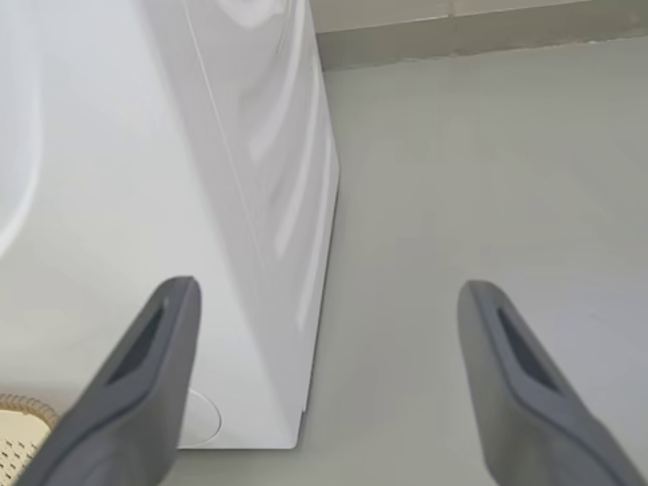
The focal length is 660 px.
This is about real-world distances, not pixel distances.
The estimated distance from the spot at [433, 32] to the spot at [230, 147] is 77.6 cm.
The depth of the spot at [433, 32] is 110.1 cm.
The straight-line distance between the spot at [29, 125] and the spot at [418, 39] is 85.9 cm.
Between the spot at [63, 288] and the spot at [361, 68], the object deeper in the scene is the spot at [361, 68].
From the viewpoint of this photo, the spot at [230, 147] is 42.3 cm away.
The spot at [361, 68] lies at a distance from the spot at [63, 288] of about 82.9 cm.
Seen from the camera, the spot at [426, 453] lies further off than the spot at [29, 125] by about 19.8 cm.
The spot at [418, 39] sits 111.1 cm from the camera.
